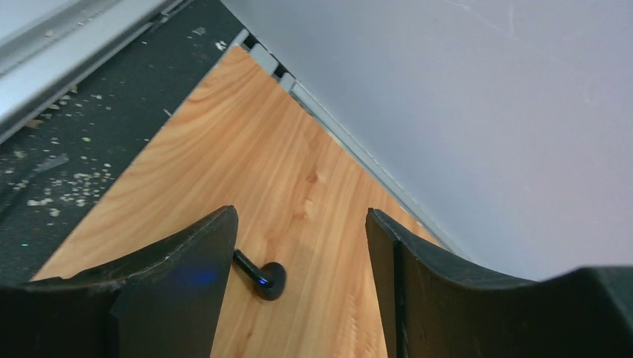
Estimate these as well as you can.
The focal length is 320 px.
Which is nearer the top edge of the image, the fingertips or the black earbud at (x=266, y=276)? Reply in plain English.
The fingertips are nearer the top of the image than the black earbud at (x=266, y=276).

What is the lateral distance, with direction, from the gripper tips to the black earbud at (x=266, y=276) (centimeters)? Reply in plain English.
Centering the tool tip on the black earbud at (x=266, y=276) calls for a sideways translation of 1.7 centimeters to the left.

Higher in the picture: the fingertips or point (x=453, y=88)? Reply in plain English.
Point (x=453, y=88) is higher in the picture.

